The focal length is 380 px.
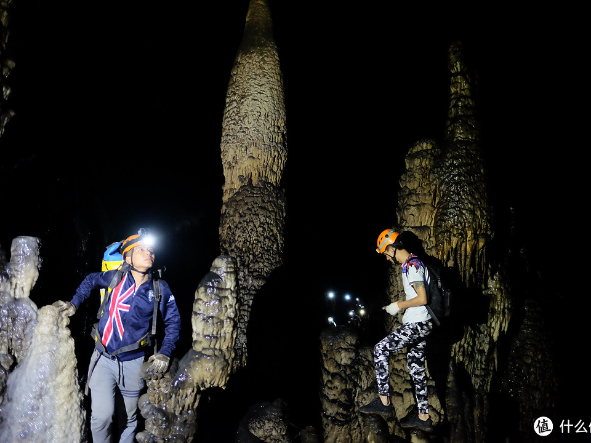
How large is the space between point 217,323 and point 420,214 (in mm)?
2796

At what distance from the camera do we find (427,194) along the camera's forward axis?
4.61m

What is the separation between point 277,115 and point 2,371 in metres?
3.89

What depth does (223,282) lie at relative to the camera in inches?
126

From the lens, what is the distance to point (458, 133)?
4.68m

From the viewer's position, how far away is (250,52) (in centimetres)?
517

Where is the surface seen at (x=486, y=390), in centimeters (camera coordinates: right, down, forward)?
(234, 206, 453)

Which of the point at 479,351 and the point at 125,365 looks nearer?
the point at 125,365

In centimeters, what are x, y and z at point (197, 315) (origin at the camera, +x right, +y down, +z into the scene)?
(-81, 79, 316)

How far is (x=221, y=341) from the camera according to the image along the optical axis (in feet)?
10.5

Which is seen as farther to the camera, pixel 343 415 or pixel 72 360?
pixel 343 415

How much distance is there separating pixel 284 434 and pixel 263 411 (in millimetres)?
351

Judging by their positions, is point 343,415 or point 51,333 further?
point 343,415

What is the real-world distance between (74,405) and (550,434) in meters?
6.46

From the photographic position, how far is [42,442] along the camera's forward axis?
3.12 meters

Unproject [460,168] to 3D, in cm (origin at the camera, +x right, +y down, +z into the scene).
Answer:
(198, -64, 447)

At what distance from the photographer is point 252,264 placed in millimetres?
4638

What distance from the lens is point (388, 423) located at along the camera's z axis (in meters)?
4.37

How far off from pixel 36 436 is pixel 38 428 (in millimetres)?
68

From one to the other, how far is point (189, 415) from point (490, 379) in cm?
360

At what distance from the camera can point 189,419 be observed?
320 cm
